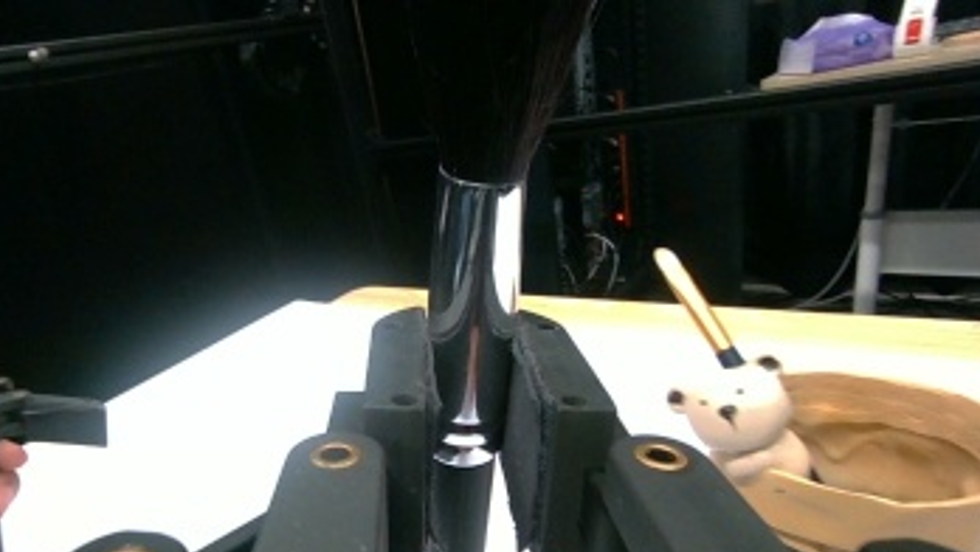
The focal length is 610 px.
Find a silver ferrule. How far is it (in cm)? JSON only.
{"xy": [480, 209], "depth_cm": 8.5}
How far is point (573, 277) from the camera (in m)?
1.858
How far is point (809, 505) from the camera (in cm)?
16.8
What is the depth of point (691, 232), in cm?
168.2
